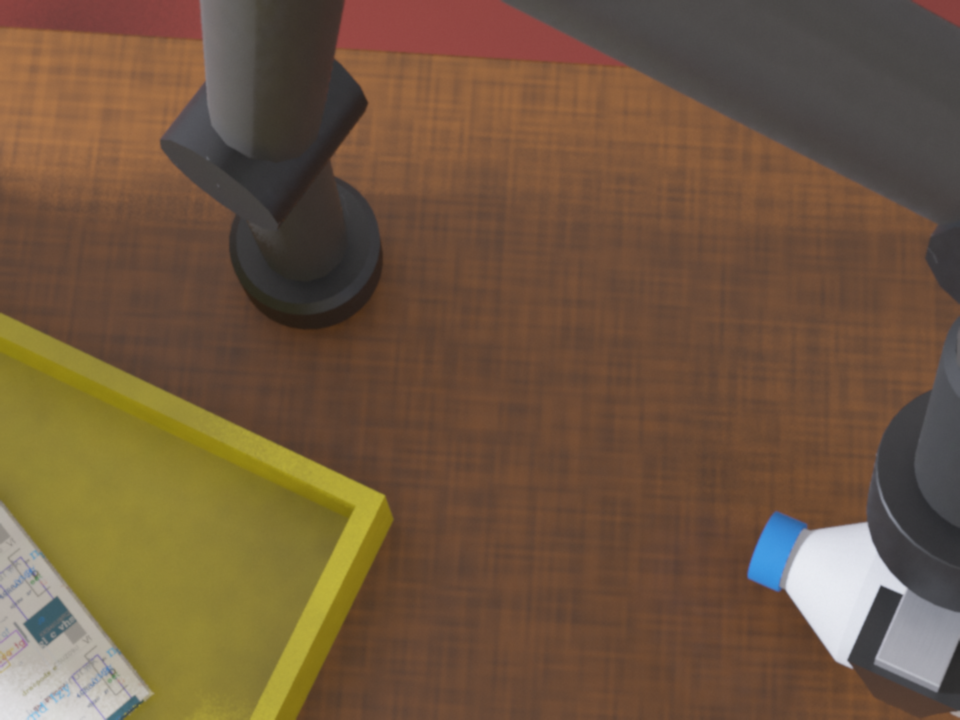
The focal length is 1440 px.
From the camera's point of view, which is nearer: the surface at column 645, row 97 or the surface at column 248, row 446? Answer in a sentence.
The nearer one is the surface at column 248, row 446.
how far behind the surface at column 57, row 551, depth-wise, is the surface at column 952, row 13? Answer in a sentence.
That's about 965 mm.
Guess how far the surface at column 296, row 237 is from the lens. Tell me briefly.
596 mm from the camera.
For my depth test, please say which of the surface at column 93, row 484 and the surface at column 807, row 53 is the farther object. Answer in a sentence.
The surface at column 93, row 484 is deeper.
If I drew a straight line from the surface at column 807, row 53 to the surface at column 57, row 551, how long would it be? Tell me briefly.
~465 mm
